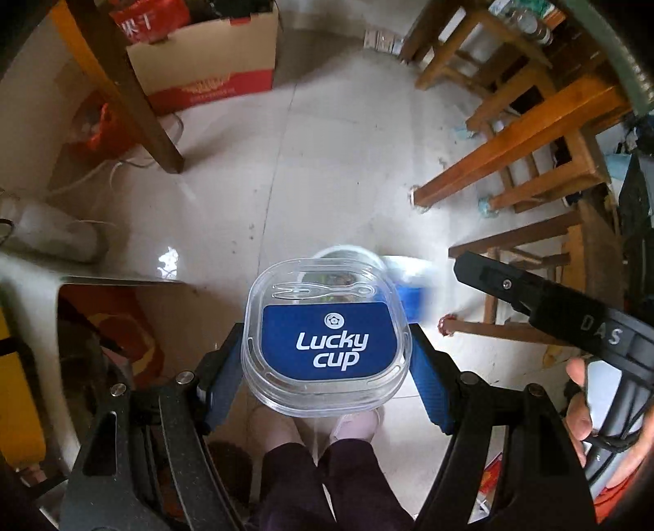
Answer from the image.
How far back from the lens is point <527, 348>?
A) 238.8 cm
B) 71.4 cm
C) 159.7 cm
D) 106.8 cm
B)
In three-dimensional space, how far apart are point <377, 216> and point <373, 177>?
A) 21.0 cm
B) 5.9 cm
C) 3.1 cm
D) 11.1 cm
D)
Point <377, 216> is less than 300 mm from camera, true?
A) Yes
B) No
B)
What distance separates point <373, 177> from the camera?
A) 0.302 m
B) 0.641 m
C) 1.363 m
B)
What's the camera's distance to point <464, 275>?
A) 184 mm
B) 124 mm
B)
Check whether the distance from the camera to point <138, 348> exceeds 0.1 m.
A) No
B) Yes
B)
